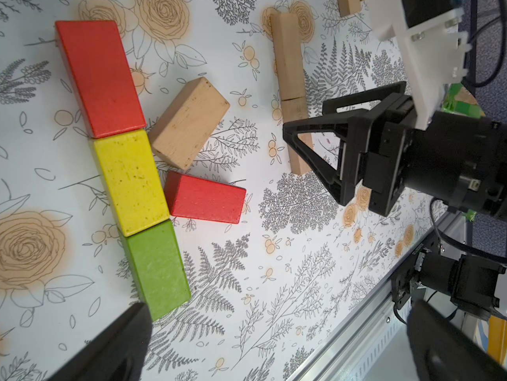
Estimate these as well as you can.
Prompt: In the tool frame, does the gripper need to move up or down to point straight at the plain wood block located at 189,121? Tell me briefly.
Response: It's up in the gripper's frame.

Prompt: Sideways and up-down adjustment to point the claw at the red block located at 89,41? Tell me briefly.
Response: Translate 0.103 metres left and 0.078 metres up.

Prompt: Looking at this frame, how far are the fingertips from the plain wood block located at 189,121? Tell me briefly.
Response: My estimate: 0.134 metres.

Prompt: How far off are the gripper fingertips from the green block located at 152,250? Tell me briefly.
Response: About 0.116 metres.

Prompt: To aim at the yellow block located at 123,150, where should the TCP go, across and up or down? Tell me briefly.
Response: Adjust 0.093 metres left and 0.021 metres up.

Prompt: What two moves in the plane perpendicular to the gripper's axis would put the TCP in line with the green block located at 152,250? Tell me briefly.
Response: It's 0.082 metres left and 0.041 metres down.

